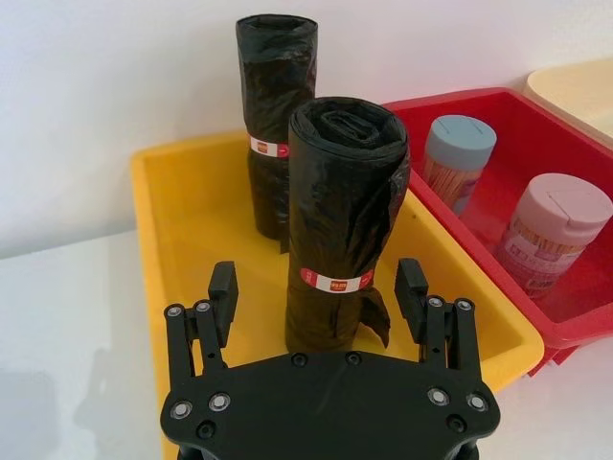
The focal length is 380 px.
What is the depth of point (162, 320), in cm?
18.6
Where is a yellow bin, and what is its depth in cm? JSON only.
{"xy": [194, 215], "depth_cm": 32.6}
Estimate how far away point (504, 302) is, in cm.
19.6
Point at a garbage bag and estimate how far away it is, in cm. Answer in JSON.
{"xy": [348, 143], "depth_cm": 14.0}
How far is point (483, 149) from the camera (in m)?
0.278
